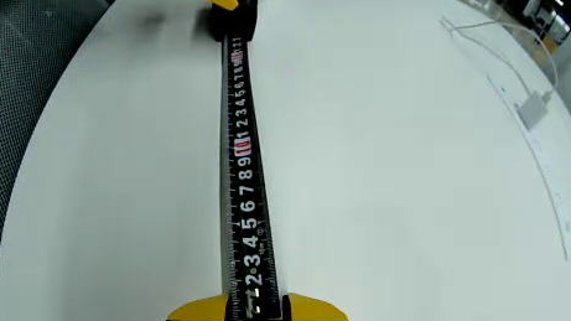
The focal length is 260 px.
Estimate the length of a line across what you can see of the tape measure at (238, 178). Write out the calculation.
True size ≈ 2.5 cm
Endpoints: (223, 181), (263, 175)
Apparent size = √((263 - 223)² + (181 - 175)²) = 40 px
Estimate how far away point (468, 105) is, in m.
0.210
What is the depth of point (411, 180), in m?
0.163
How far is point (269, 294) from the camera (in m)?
0.119
